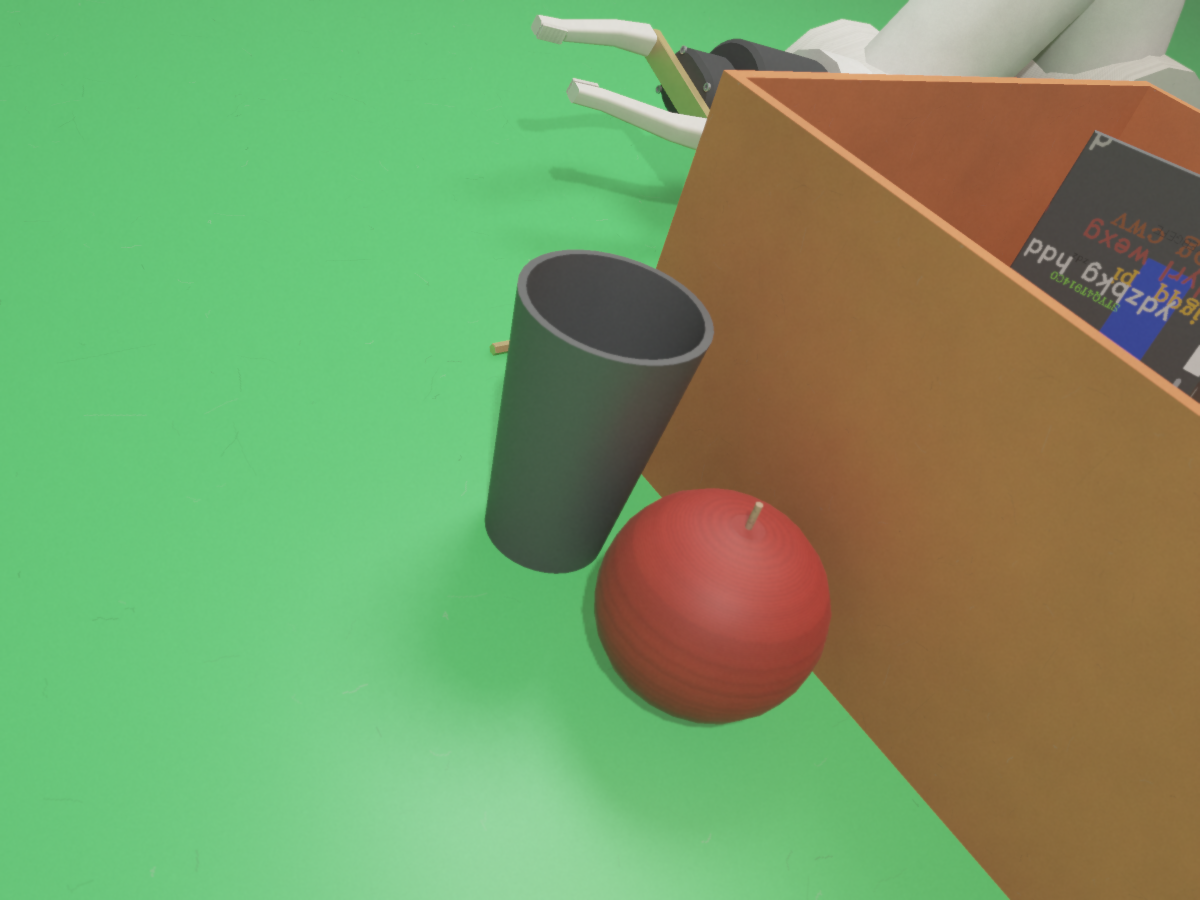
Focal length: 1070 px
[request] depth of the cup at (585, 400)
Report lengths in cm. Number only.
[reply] 35.1
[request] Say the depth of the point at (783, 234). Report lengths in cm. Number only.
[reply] 38.1
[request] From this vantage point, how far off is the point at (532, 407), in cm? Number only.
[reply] 36.3
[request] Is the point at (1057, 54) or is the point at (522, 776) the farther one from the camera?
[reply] point at (1057, 54)
